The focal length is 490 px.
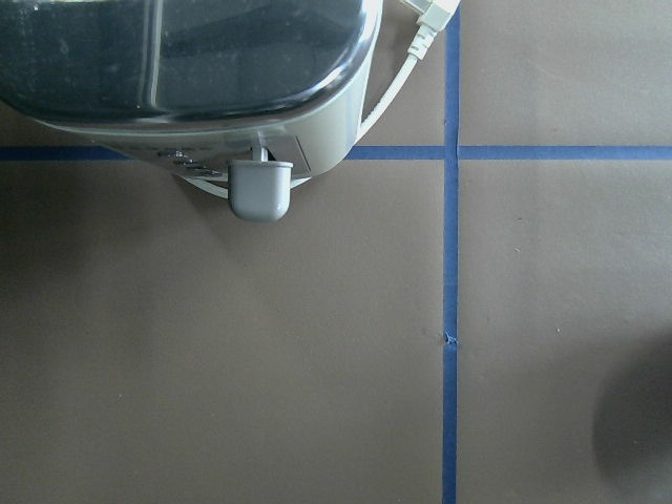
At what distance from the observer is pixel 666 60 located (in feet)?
1.13

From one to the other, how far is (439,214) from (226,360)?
185 mm

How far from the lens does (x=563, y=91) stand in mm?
346

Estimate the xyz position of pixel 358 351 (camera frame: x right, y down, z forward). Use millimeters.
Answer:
(16, 69, 351)

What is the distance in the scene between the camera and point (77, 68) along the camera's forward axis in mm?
167

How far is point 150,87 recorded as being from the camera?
0.549ft

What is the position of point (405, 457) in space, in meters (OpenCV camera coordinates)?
(0.050, 0.146, 0.352)

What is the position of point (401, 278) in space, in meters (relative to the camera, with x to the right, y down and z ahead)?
(0.047, 0.017, 0.350)

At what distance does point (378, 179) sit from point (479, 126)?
8.0 cm

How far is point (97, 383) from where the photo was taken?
35.3cm

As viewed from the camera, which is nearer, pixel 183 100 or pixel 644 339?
pixel 183 100

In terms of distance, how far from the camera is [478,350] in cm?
35.0

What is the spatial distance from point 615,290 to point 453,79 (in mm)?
190

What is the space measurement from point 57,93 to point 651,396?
1.321 ft

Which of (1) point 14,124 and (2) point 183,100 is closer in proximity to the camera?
(2) point 183,100

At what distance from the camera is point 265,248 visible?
35.0 centimetres

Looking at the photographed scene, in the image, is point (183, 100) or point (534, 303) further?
point (534, 303)

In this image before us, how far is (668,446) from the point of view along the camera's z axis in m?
0.35

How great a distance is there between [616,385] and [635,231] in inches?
4.39

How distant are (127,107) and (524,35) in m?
0.29

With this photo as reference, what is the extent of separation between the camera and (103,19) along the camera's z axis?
0.16m
